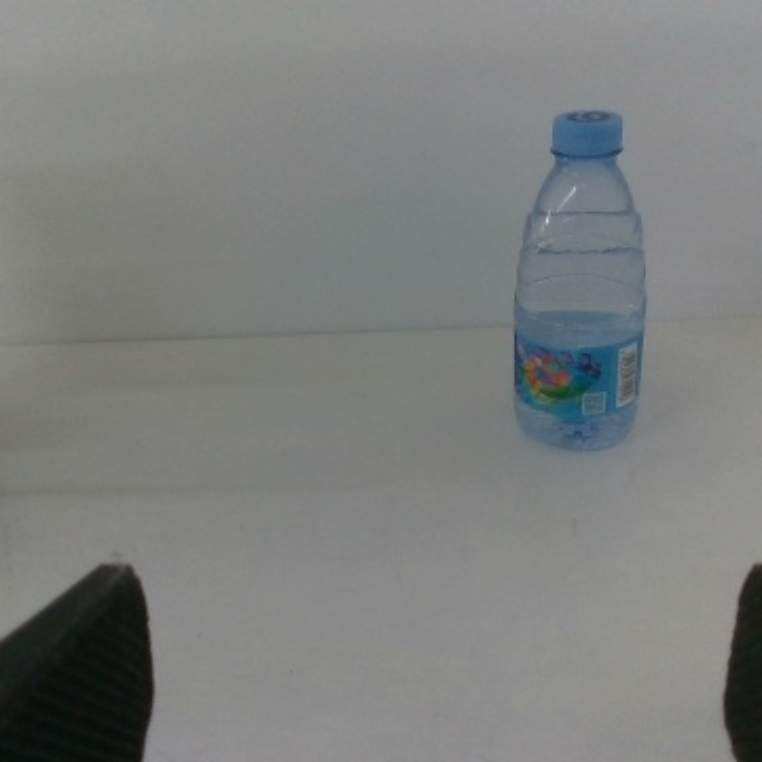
### Right or left: which way to slide the gripper toward the bottle at x=581, y=267?
right

